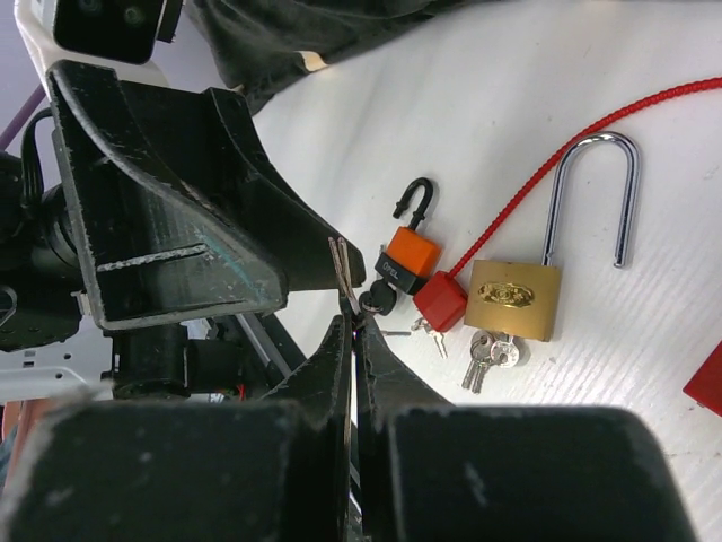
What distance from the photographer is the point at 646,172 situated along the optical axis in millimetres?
237

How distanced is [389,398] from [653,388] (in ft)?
0.668

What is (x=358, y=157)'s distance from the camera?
430 mm

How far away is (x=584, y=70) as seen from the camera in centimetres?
27.1

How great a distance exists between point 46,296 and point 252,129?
6.24 inches

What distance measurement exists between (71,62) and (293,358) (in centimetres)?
35.3

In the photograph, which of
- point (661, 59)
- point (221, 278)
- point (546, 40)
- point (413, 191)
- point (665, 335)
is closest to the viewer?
point (221, 278)

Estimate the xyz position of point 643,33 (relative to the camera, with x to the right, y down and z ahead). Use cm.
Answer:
(16.1, -13.6, 24.9)

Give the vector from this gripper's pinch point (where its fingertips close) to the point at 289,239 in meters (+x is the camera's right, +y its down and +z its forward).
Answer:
(-0.028, -0.030, 0.035)

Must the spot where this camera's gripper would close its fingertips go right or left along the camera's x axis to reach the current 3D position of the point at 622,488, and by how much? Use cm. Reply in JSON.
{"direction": "right", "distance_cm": 2.0}

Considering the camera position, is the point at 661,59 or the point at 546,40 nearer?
the point at 661,59

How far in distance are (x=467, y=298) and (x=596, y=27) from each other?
0.187 meters

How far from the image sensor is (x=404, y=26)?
1.277ft

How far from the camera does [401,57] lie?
1.324ft

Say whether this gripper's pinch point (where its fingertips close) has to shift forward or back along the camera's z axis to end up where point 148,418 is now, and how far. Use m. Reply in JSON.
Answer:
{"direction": "back", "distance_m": 0.115}

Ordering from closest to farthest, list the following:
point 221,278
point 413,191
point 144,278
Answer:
1. point 221,278
2. point 144,278
3. point 413,191

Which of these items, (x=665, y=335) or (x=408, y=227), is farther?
(x=408, y=227)

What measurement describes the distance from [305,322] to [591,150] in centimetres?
30.5

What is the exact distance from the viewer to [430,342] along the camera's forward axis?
331 mm

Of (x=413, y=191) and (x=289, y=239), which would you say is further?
(x=413, y=191)

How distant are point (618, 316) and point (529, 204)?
8.9 centimetres

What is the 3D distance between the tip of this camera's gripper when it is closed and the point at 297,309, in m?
0.331

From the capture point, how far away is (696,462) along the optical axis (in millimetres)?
203

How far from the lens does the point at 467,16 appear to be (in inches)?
13.79

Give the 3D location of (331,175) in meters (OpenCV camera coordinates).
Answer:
(-0.031, -0.101, 0.461)

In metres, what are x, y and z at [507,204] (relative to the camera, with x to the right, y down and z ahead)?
(0.098, -0.045, 0.295)

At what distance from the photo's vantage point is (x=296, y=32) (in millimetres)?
420
